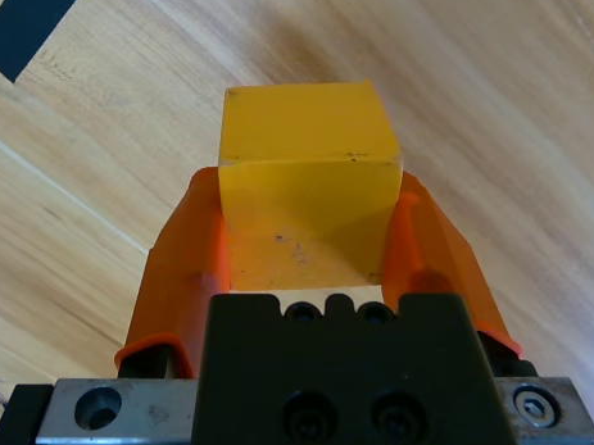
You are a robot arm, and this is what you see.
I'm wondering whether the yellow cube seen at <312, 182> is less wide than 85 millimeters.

yes

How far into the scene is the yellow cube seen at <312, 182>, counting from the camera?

117 millimeters

